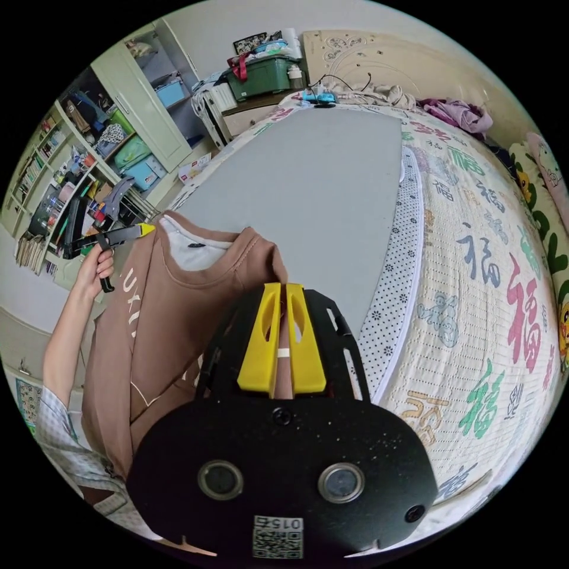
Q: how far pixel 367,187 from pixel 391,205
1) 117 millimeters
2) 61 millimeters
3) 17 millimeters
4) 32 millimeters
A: 2
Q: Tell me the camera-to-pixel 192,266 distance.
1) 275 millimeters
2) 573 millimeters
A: 1
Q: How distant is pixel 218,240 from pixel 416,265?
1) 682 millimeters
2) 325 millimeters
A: 2
